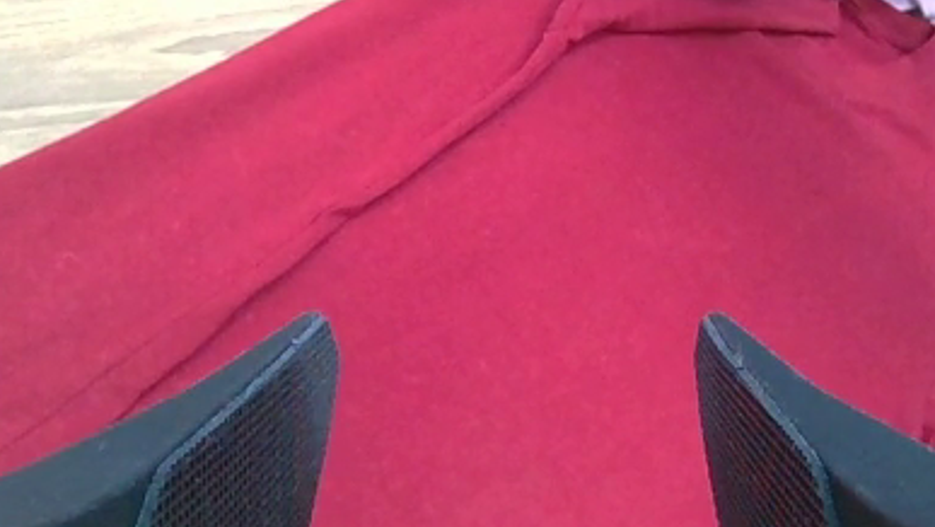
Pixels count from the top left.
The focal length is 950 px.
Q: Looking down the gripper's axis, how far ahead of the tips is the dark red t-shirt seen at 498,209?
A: around 22.7 cm
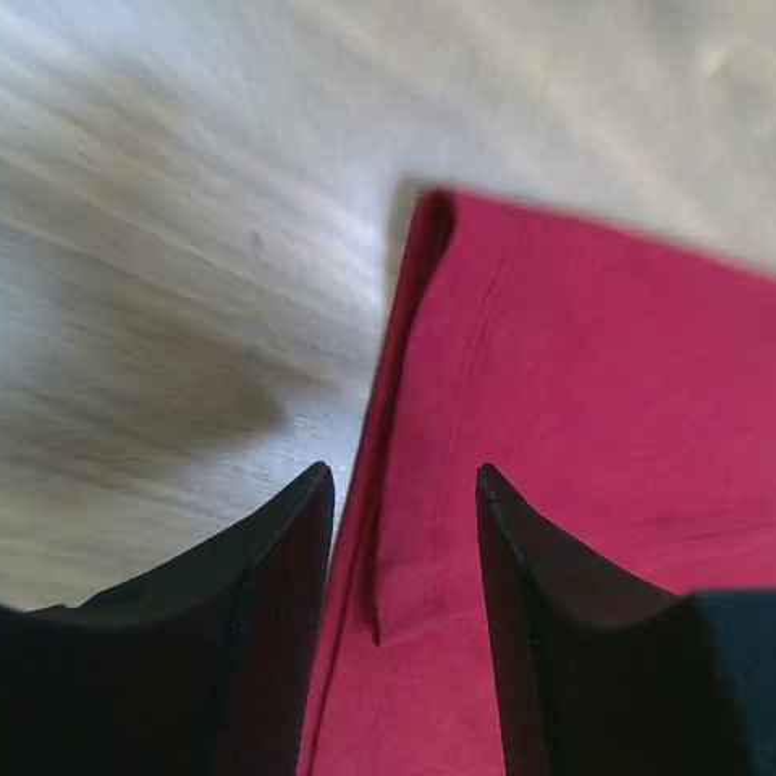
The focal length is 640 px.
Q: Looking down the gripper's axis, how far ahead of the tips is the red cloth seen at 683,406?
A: around 5.9 cm
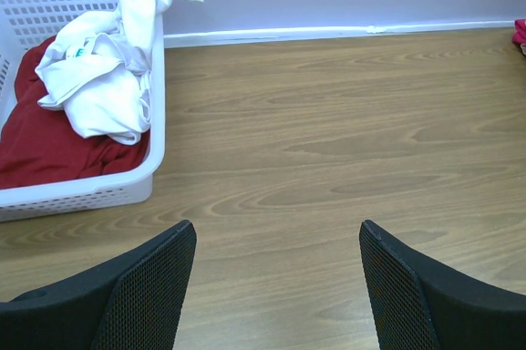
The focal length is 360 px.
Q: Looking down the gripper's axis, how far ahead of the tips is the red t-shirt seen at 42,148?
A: around 21.6 cm
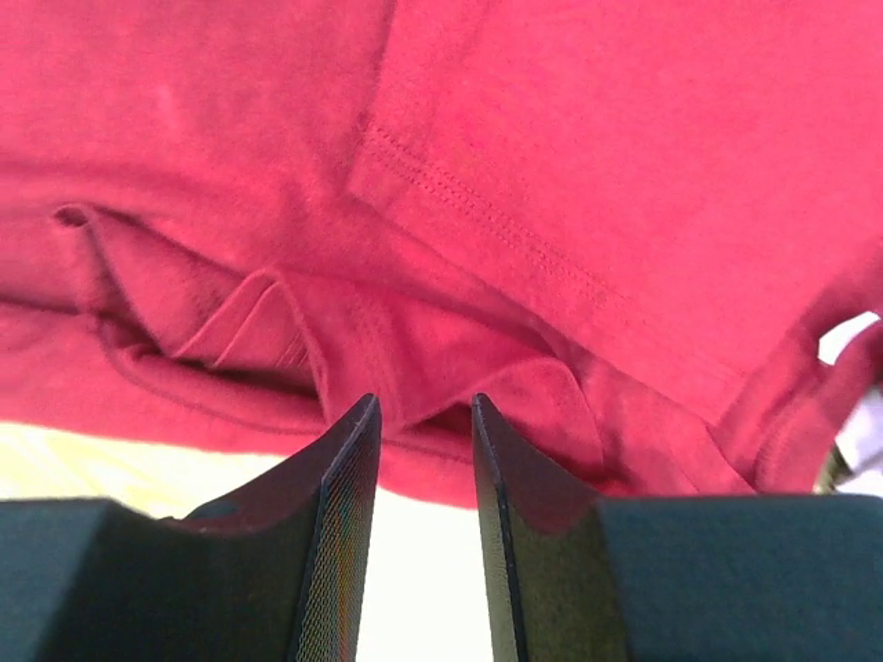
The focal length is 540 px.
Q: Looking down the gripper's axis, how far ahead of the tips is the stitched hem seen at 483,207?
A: around 7.4 cm
